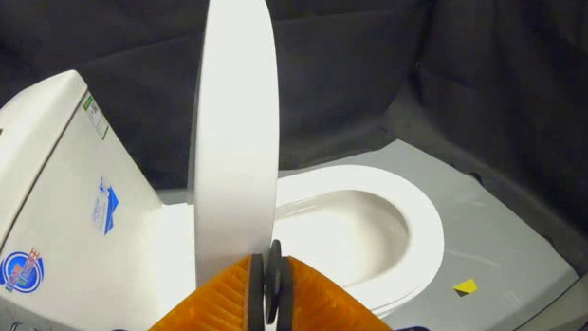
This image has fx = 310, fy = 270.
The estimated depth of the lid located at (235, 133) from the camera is 131 millimetres.
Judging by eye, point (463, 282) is 731 millimetres from the camera.
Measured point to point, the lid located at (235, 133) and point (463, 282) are 885 millimetres apart.
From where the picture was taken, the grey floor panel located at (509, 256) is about 758 millimetres away.
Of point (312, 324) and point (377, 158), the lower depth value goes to point (312, 324).
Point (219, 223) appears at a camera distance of 137 millimetres.
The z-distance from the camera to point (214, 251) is 141 millimetres.
